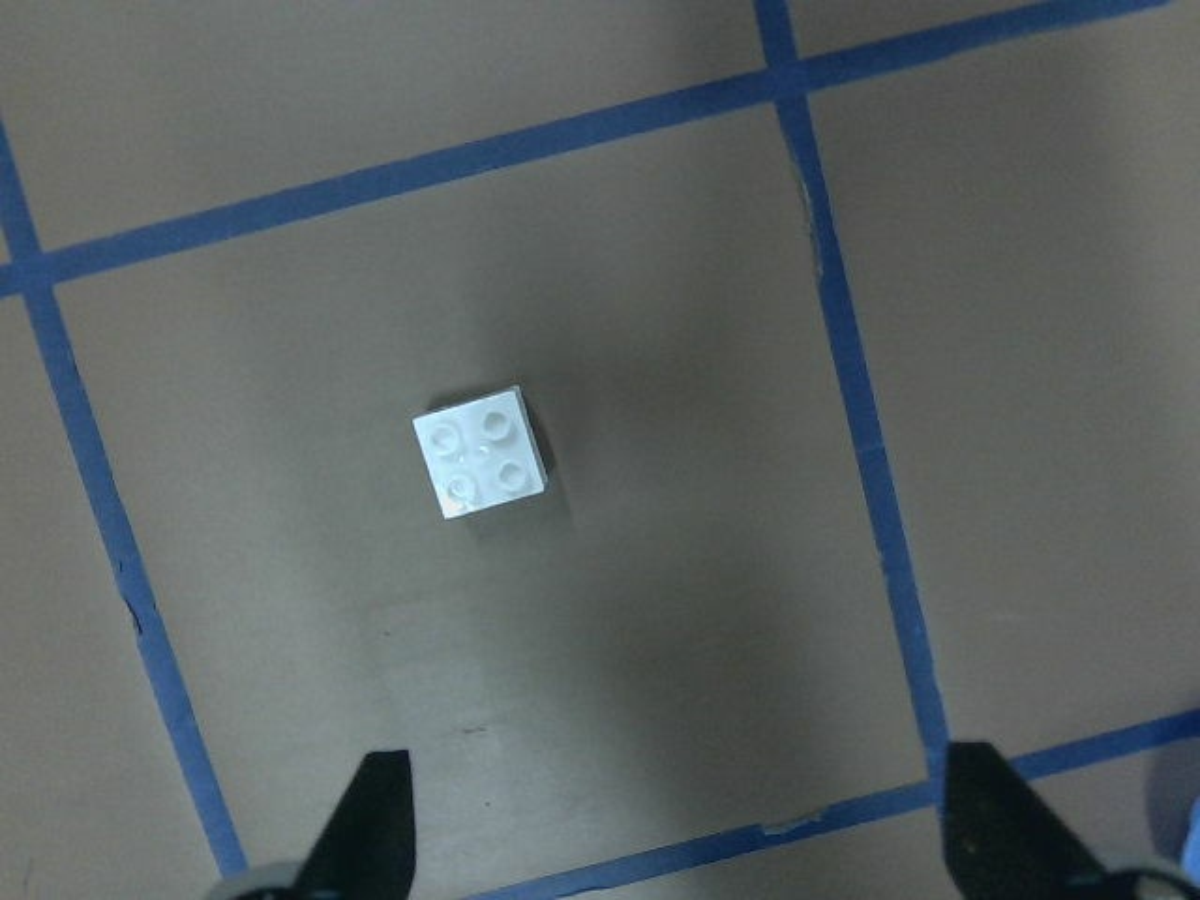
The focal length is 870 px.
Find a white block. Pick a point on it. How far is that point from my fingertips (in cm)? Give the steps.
Where the fingertips would meet: pixel (672, 765), depth ≈ 16.0 cm
White block: pixel (477, 445), depth ≈ 26.1 cm
Forward = object depth - fingertip depth = 26.1 - 16.0 = 10.1 cm
Right of the fingertips ≈ -5.1 cm
Down from the fingertips ≈ -6.0 cm
Total distance = sqrt(forward^2 + right^2 + down^2) = sqrt(10.1^2 + (-5.1)^2 + (-6.0)^2) = 12.8 cm
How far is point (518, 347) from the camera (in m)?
0.28
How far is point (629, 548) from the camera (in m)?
0.28
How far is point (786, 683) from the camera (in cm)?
29.1
